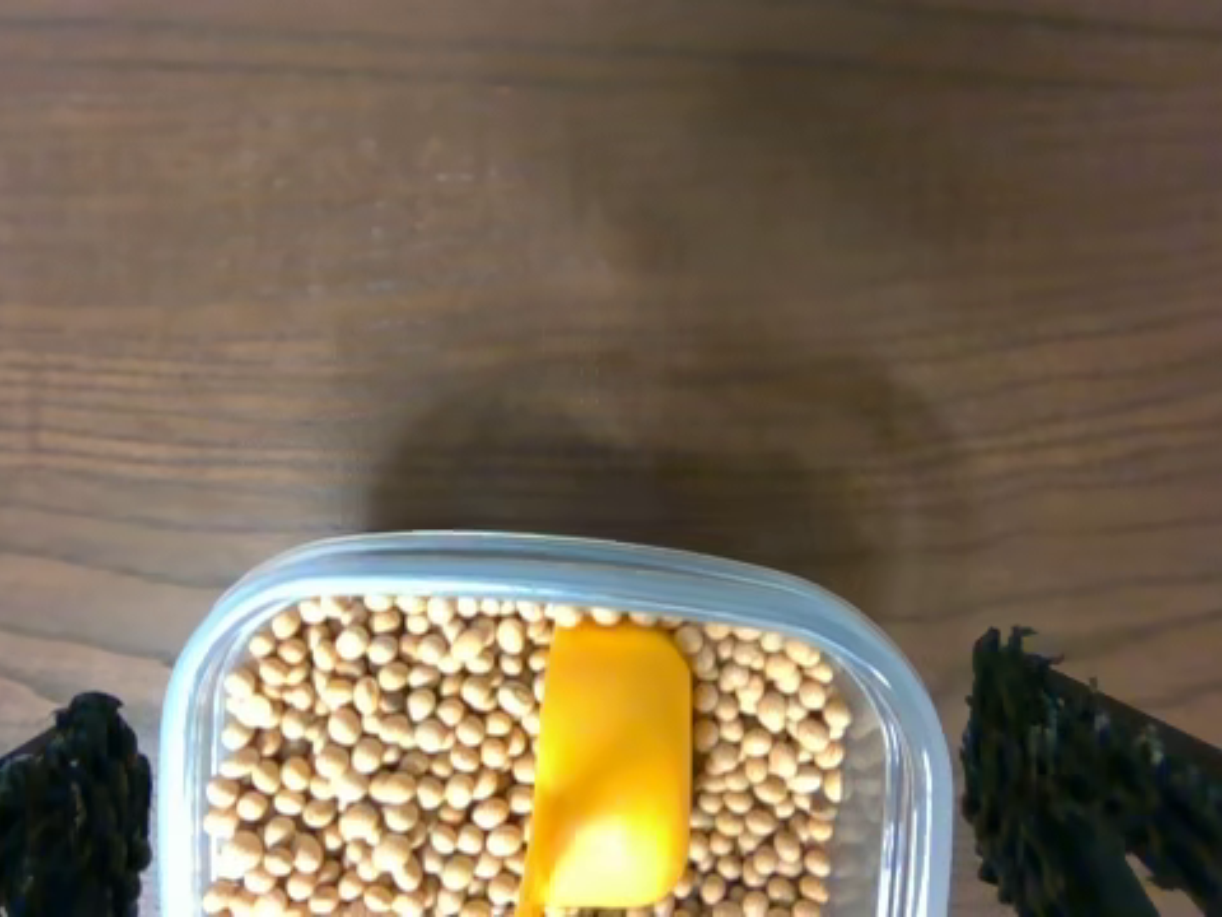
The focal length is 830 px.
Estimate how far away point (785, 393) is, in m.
0.223
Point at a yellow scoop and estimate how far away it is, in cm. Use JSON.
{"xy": [604, 857], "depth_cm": 16.1}
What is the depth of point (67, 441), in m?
0.247
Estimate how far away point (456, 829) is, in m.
0.178
